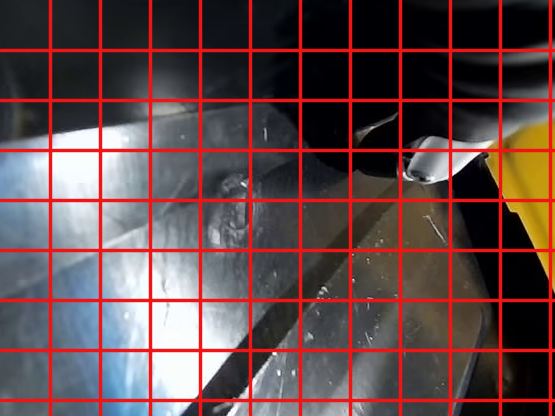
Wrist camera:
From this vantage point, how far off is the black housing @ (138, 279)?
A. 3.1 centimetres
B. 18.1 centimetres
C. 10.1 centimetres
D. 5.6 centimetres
D
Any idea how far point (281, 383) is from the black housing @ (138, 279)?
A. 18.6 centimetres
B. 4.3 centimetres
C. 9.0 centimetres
B
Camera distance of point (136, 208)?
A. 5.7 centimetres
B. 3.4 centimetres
A
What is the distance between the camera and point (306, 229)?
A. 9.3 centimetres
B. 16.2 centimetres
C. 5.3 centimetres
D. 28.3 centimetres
A
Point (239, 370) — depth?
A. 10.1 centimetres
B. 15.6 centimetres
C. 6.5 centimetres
C
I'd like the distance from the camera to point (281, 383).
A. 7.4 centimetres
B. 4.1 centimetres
A
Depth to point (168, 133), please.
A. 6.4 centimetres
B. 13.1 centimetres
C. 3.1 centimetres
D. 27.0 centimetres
A
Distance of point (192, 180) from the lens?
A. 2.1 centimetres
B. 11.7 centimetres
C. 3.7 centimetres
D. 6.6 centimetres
D
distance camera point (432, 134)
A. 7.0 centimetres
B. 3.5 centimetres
A
